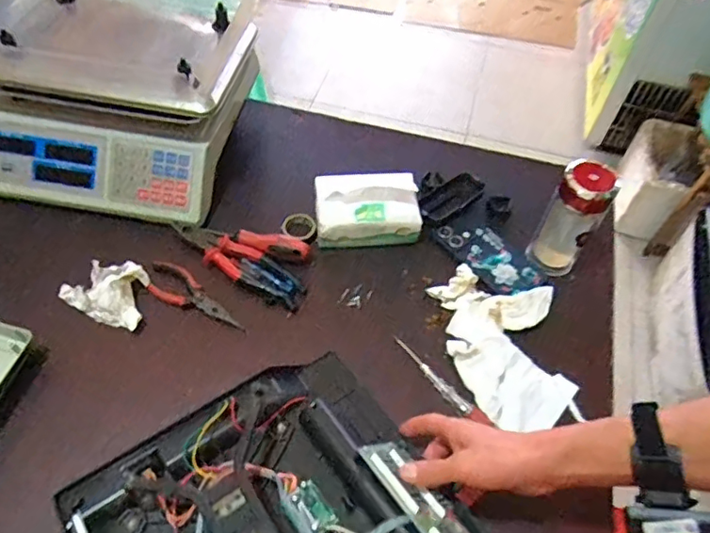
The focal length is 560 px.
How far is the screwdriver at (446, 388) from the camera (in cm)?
66.1
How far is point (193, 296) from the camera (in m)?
0.700
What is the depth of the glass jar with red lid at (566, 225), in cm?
71.3
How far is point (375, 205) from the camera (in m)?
0.734
